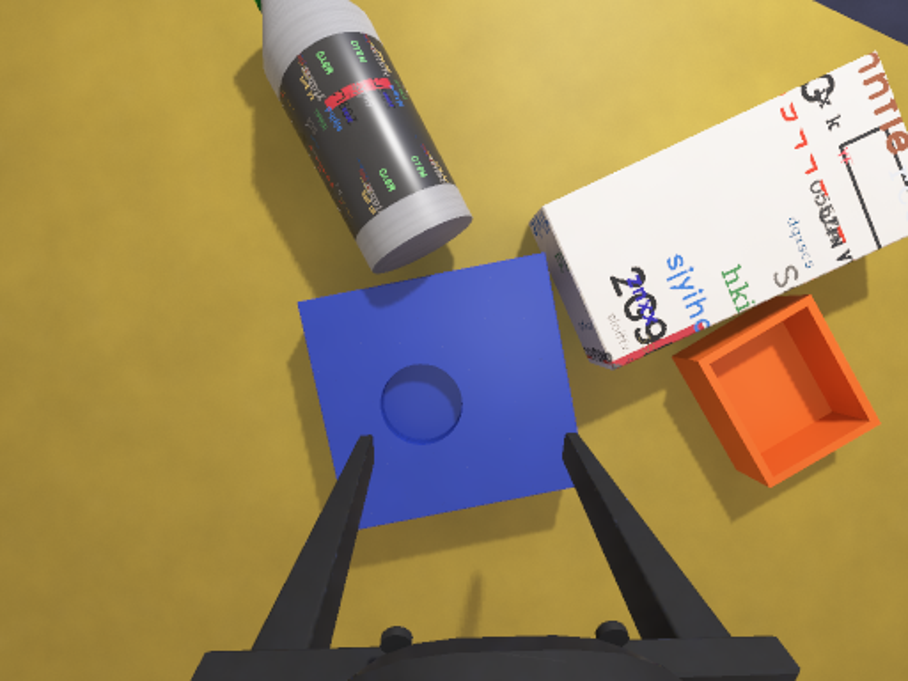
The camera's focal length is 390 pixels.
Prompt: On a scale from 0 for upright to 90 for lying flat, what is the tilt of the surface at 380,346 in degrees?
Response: 90°

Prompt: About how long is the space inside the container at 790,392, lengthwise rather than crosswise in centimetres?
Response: 6.6 cm

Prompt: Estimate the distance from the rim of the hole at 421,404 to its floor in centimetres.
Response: 0.8 cm

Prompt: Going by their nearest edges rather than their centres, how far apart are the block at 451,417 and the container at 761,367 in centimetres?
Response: 6.5 cm

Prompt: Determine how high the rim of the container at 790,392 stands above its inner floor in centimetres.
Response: 1.9 cm

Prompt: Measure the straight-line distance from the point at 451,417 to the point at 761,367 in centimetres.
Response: 16.8 cm

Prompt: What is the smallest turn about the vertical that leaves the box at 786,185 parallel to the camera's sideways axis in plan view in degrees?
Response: 25°

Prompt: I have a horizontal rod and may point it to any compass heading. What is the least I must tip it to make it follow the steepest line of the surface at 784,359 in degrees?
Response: 0°

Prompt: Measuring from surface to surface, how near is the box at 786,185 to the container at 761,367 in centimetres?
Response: 0.9 cm

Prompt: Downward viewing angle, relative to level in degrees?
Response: 86°

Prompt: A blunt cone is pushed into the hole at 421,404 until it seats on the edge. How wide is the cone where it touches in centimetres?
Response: 3.8 cm

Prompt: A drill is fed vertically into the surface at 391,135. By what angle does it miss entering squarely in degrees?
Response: 20°

